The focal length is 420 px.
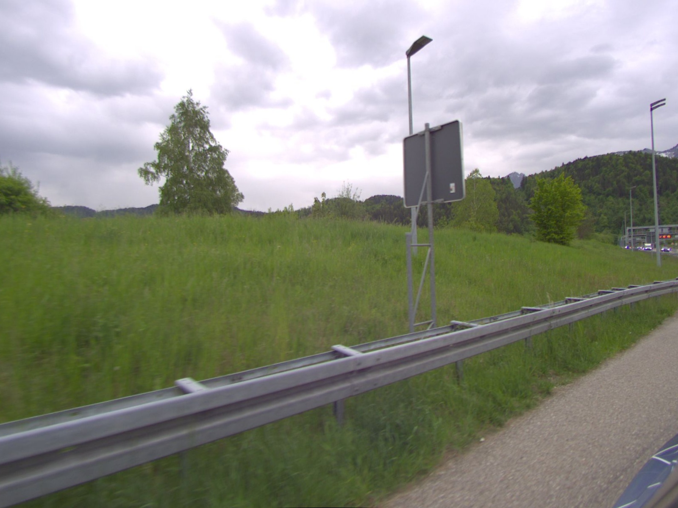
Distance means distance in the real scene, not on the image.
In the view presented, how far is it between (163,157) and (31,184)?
16.9m

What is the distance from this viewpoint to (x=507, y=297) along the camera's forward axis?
9.51 metres

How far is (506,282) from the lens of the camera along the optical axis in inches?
437

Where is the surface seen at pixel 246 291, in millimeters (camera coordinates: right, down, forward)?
(-1373, 535, 6207)

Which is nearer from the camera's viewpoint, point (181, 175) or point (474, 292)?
point (474, 292)

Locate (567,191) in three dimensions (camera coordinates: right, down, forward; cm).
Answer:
(1893, -499, 3540)

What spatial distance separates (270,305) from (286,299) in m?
0.25

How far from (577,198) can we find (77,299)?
126 feet

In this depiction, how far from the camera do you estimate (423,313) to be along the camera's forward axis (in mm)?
7042

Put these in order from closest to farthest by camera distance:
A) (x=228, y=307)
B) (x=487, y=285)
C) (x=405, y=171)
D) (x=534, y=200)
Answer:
(x=228, y=307) → (x=405, y=171) → (x=487, y=285) → (x=534, y=200)

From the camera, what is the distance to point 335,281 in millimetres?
7917

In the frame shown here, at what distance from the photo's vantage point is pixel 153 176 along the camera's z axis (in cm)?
3248

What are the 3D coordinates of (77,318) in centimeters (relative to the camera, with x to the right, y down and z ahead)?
(-246, 59, 390)

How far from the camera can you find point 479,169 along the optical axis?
47650mm

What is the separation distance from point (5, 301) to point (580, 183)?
38933 mm

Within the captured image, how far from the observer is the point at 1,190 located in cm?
1398

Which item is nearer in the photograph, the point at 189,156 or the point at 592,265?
the point at 592,265

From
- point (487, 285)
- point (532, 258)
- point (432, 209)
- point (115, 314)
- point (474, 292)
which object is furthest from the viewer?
point (532, 258)

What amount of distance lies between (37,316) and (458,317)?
6.06 metres

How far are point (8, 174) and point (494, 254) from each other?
18602mm

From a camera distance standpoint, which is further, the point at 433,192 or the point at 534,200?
the point at 534,200

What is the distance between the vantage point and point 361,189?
28.4 metres

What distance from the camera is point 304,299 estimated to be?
645cm
